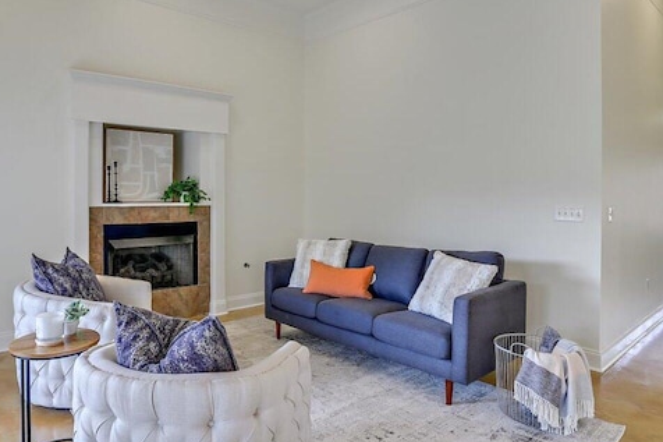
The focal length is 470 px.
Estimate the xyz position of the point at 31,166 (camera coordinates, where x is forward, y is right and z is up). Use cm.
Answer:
(376, -257, 46)

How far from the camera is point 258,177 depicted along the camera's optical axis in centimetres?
548

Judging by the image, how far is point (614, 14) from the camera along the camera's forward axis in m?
3.80

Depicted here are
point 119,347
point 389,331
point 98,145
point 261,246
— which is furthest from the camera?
point 261,246

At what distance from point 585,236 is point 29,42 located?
4749 mm

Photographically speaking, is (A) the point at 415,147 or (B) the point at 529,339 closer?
(B) the point at 529,339

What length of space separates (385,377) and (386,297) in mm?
709

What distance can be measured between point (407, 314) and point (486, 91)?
7.02ft

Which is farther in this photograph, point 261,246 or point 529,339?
point 261,246

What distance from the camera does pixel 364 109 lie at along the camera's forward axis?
5198 mm

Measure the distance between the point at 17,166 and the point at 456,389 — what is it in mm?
3836

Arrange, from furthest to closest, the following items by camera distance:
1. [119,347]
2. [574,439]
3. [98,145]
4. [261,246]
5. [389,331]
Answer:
1. [261,246]
2. [98,145]
3. [389,331]
4. [574,439]
5. [119,347]

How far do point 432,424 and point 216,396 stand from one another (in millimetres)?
1677

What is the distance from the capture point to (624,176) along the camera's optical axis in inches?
159

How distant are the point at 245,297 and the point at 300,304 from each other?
170cm

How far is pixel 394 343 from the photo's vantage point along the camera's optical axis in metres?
3.27

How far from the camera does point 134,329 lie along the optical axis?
5.69ft

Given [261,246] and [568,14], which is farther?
[261,246]

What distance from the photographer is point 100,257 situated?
4214 millimetres

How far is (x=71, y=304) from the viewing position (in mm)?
2445

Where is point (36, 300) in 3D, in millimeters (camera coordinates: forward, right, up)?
(2643, -1749, -472)

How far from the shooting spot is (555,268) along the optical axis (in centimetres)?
386

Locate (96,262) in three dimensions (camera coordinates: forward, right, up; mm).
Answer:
(4190, -2193, -390)
